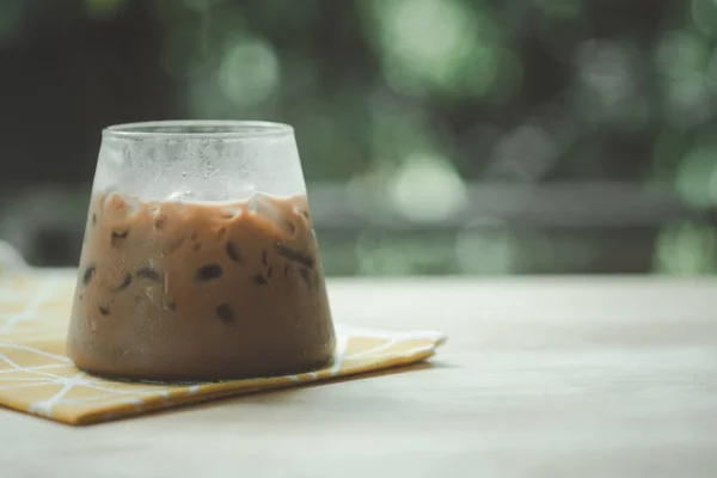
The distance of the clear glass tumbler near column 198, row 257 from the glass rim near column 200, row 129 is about 7.2 cm.
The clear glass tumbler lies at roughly 58.6 cm from the camera.
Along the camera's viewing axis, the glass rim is 64.1 cm out.
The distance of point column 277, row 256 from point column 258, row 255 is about 0.8 cm.
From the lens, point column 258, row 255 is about 59.2 cm away.
